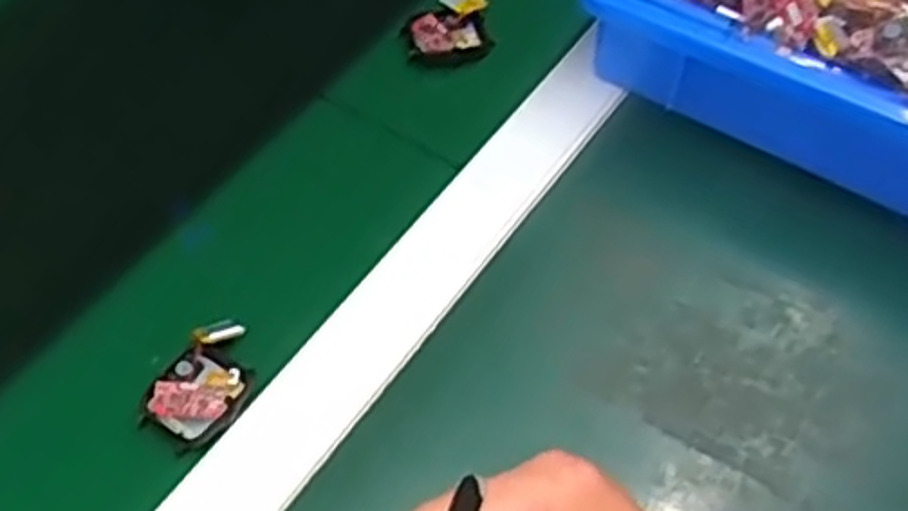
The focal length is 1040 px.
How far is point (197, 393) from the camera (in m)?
0.45
